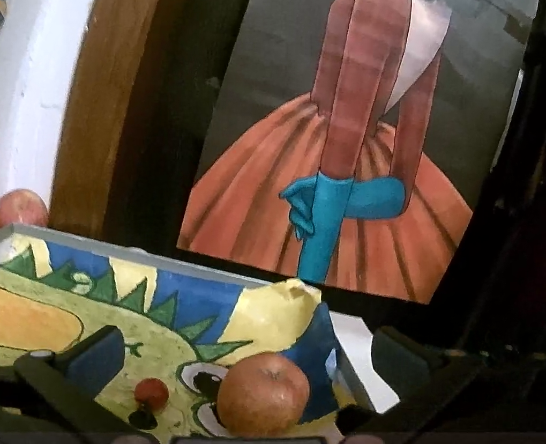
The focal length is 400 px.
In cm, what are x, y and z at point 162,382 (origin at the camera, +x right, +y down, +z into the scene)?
(-7.9, 11.6, 26.3)

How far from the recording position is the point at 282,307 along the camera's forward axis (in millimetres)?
438

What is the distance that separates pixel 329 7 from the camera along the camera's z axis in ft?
2.089

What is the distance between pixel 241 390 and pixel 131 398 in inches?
3.37

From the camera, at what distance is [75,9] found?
1.291 feet

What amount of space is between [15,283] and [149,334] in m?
0.147

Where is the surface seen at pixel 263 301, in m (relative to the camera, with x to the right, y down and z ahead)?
(-0.010, 0.089, 0.441)

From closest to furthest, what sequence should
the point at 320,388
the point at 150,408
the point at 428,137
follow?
the point at 150,408
the point at 320,388
the point at 428,137

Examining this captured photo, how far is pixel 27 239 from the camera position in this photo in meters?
0.377

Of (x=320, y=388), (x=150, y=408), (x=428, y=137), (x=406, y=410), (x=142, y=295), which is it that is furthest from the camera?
(x=428, y=137)

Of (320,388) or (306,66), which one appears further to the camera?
(306,66)

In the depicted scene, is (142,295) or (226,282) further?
(226,282)

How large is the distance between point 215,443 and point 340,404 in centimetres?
27.4

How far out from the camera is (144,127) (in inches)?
23.41

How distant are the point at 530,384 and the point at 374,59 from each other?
27.77 inches

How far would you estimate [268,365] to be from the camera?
0.268 m

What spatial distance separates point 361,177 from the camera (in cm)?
75.5

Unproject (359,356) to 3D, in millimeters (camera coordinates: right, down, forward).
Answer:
(101, 154, 432)

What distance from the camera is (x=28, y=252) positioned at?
37.4 centimetres

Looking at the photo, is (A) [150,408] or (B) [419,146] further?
(B) [419,146]

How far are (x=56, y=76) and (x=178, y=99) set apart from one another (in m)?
0.260

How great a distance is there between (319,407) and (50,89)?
1.531 feet

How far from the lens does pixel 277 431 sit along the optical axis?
245mm
